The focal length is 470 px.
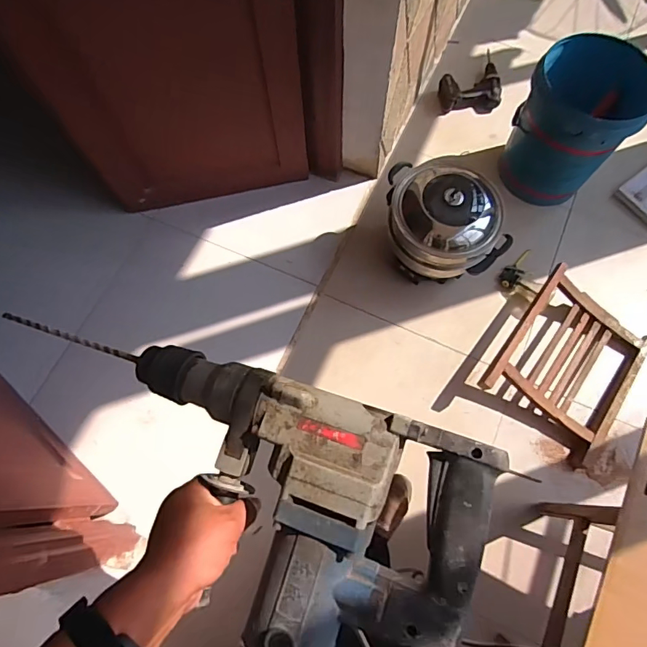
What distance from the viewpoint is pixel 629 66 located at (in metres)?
1.170

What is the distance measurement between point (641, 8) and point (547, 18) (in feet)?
1.289

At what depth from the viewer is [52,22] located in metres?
0.945

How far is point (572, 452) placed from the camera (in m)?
1.164

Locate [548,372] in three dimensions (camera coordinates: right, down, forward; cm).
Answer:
(61.2, 13.3, 125.5)

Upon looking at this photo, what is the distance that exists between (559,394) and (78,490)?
3.956 ft

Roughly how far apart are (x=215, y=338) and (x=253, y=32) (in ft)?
2.435

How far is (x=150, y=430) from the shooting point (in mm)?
1278

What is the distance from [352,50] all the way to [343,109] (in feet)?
0.598

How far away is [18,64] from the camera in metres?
1.018

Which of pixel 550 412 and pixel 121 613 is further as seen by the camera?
pixel 550 412

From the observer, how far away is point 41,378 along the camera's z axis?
127.3 cm

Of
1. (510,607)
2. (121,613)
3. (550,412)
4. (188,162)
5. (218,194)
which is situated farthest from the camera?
(218,194)

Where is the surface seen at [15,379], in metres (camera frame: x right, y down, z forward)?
(-0.825, 0.151, 1.265)

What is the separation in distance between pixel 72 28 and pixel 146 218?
1.708 ft

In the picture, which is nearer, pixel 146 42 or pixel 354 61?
pixel 146 42

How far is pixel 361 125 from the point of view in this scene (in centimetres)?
129.4

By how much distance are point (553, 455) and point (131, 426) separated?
1.117m

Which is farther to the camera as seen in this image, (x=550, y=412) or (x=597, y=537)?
(x=550, y=412)

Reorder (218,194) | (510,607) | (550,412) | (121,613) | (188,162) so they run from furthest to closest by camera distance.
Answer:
1. (218,194)
2. (188,162)
3. (550,412)
4. (510,607)
5. (121,613)

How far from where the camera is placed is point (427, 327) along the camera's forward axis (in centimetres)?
129.6

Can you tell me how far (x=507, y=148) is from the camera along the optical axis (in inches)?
56.05

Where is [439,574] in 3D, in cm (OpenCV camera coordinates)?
(9.6, 20.8, 38.2)
